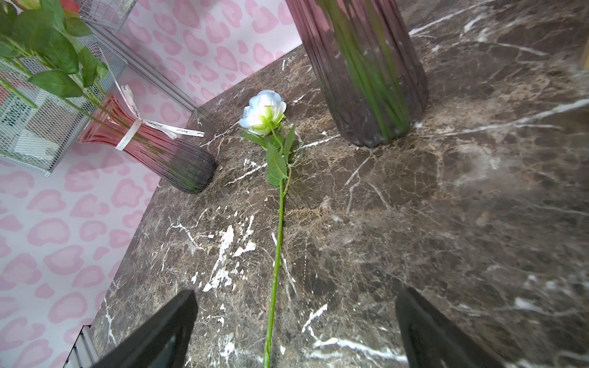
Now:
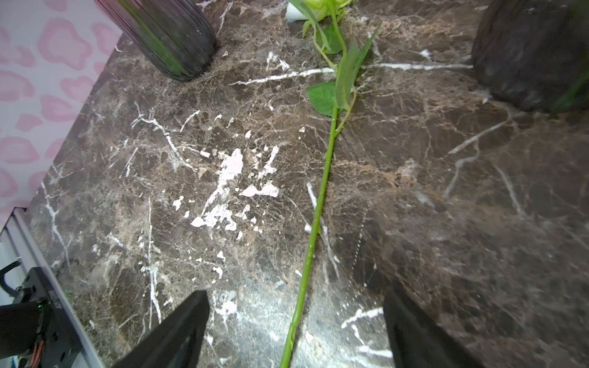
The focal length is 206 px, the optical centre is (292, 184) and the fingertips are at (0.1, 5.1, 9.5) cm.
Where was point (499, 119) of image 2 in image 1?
[366, 156]
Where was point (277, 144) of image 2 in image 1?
[253, 214]
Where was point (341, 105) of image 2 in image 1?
[283, 177]
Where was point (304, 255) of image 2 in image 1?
[273, 284]
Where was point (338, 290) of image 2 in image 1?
[297, 303]
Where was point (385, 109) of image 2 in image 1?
[308, 171]
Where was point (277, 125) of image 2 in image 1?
[252, 201]
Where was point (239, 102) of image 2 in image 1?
[230, 195]
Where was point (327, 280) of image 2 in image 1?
[289, 298]
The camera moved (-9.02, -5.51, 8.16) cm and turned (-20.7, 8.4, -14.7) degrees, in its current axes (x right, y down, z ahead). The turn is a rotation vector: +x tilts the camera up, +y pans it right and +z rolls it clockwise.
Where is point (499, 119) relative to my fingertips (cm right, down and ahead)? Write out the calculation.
Same point in image 1: (366, 156)
Lens distortion: small
Corrected for the turn = (366, 156) rotated by (20.7, -8.4, 14.7) degrees = (354, 95)
Parallax in x = 354 - 499 = -145 px
Pixels from centre = 354 - 292 = 62 px
Depth = (focal length * move right - pixels from centre * move ahead) / parallax = (206 * (-9.02) - 62 * 8.16) / (-145) = (-1858.12 - 505.92) / (-145) = -2364.04 / (-145) = 16.3 cm
Right of the camera ~ 16.5 cm
Down from the camera ~ -4.8 cm
From the fingertips = (right, down, depth) - fingertips = (16.5, -4.8, 16.3) - (0.1, 5.1, 9.5) = (16.4, -9.9, 6.8) cm
If I closed now, would that point be between the fingertips? no
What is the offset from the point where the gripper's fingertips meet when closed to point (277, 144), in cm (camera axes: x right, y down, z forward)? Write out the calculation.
Same point in image 1: (253, 214)
Lens distortion: small
Corrected for the turn = (253, 214) rotated by (20.7, -8.4, 14.7) degrees = (222, 123)
Parallax in x = 222 - 277 = -55 px
Pixels from centre = 222 - 292 = -70 px
Depth = (focal length * move right - pixels from centre * move ahead) / parallax = (206 * (-9.02) - (-70) * 8.16) / (-55) = (-1858.12 - (-571.2)) / (-55) = -1286.92 / (-55) = 23.4 cm
Right of the camera ~ -1.6 cm
Down from the camera ~ -4.2 cm
From the fingertips = (right, down, depth) - fingertips = (-1.6, -4.2, 23.4) - (0.1, 5.1, 9.5) = (-1.7, -9.3, 13.9) cm
If I closed now, would that point be between the fingertips? no
